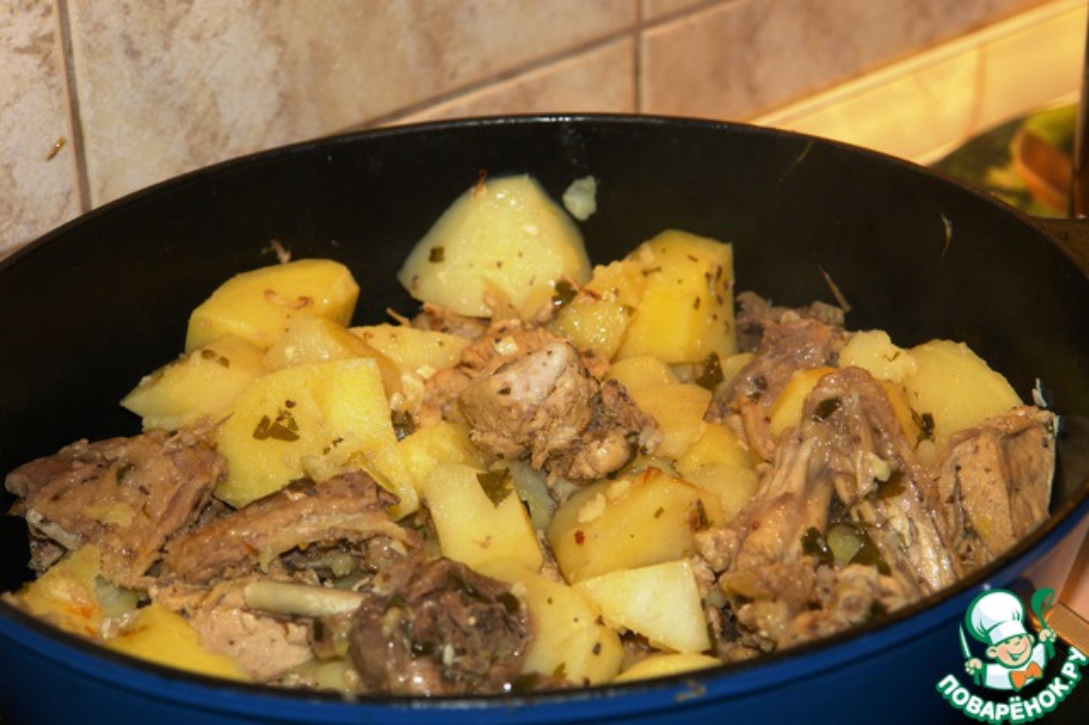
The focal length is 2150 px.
Question: Teleop here, how wide is the browned meat piece at (807, 511) so I can set the jaws?
Answer: ~2.1 inches

Question: How far is the yellow potato piece at (312, 431) from where the picture was taken?
Answer: ~22.3 inches

